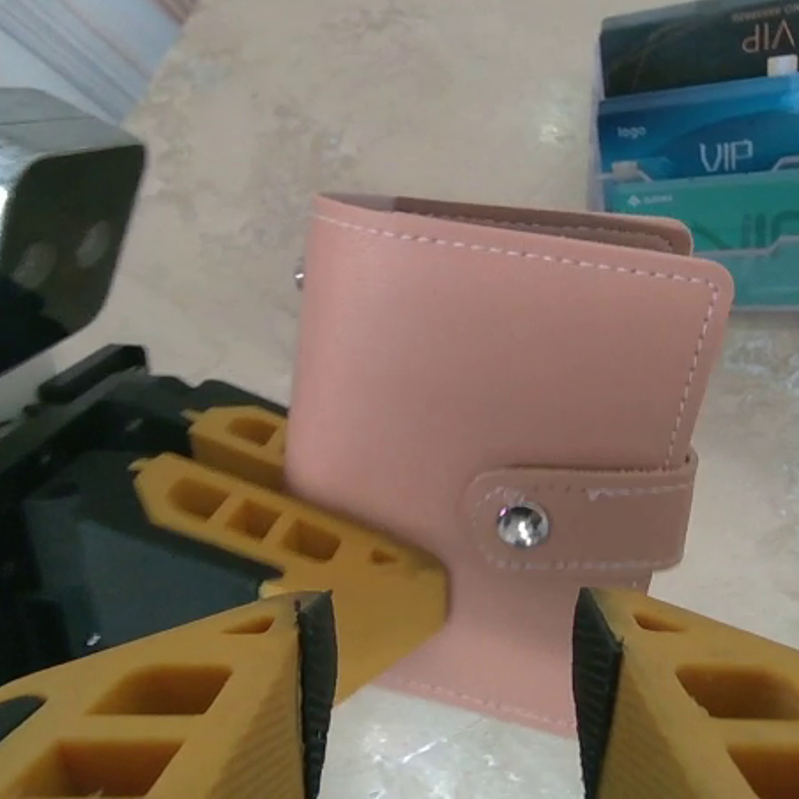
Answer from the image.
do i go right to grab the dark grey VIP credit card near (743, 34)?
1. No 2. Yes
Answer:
2
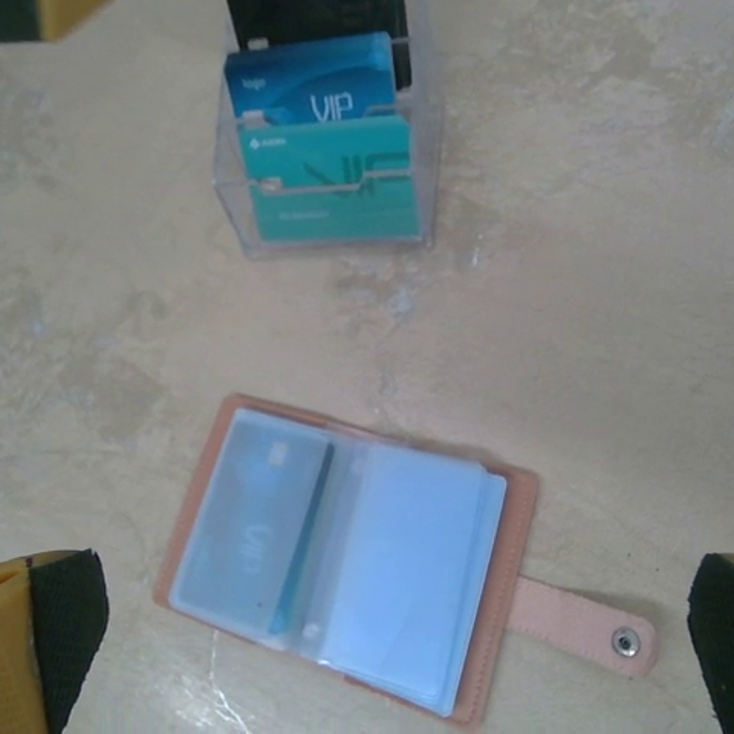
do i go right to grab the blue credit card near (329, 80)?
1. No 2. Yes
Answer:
1
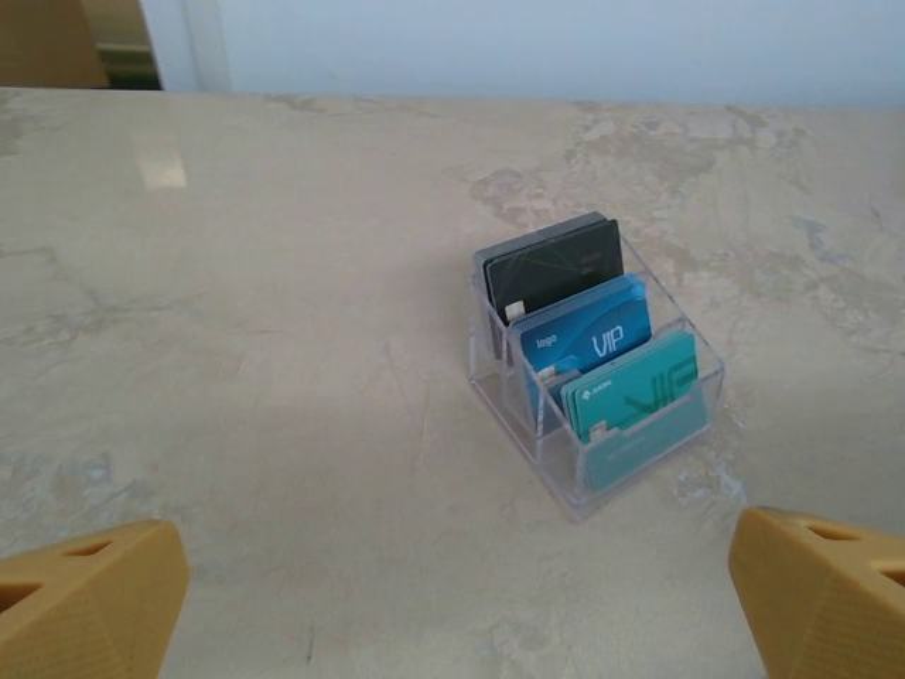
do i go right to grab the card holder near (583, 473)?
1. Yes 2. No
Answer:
1
